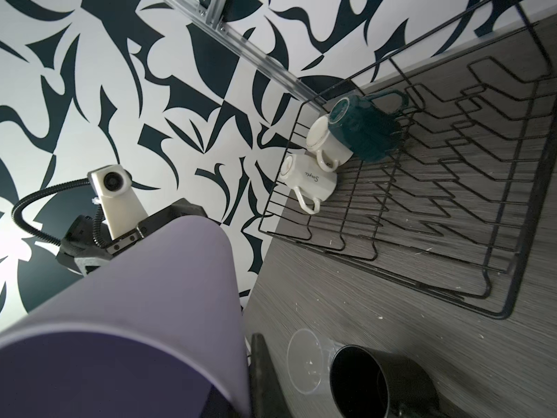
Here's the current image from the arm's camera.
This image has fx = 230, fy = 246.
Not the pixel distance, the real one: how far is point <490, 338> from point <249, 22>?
72.1 cm
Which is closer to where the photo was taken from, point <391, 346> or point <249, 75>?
Point <391, 346>
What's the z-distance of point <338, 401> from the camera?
30.3 cm
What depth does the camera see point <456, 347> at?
31.4 cm
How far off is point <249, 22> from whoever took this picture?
59.3 cm
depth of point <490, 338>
29.5 cm
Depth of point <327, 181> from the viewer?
52.4 cm
